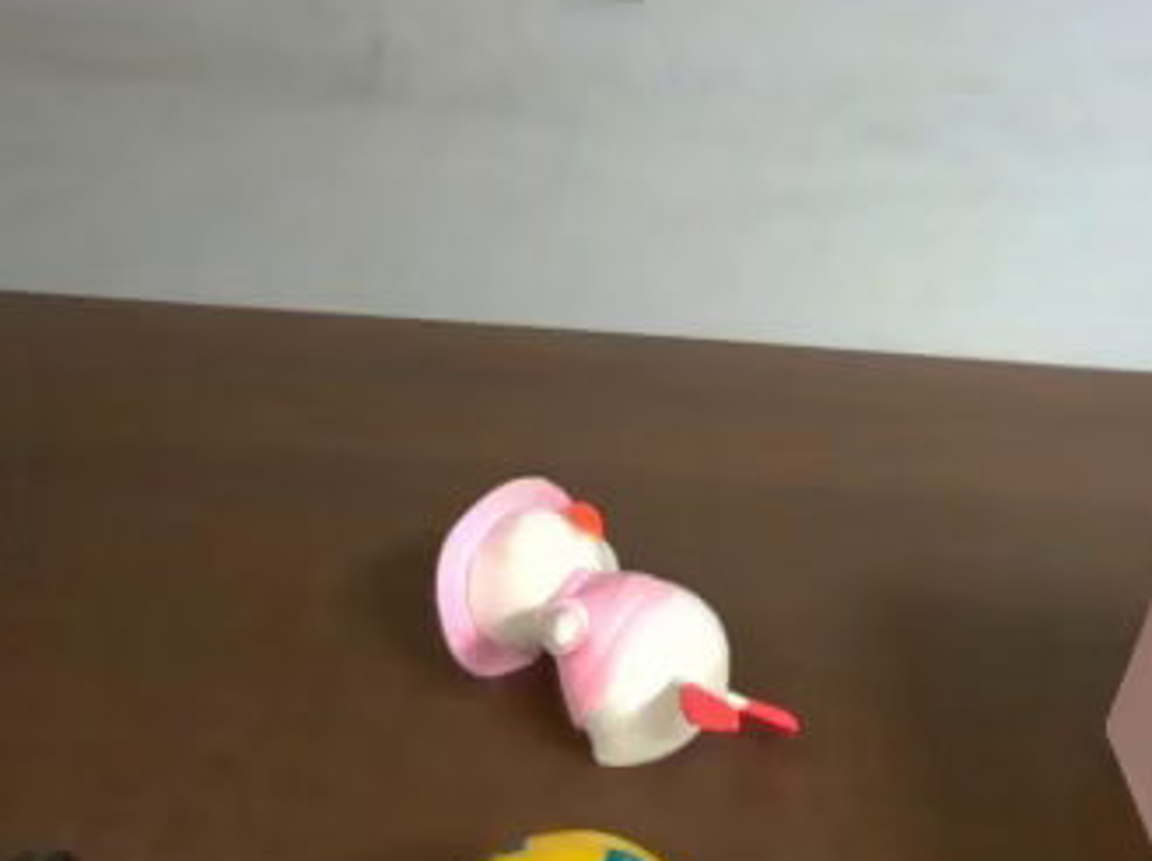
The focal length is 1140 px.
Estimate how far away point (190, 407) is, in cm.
51.4
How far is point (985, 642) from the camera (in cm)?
40.9
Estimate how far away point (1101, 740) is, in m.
0.369
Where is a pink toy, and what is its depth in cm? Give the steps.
Location: (540, 593)
Endpoints: (457, 528), (699, 731)
Apparent span = sqrt((699 - 457)**2 + (731 - 528)**2) = 316 px
Physical span ~ 10.0 cm
Depth = focal length * physical span / apparent span = 1140 * 10.0 / 316 = 36.1 cm
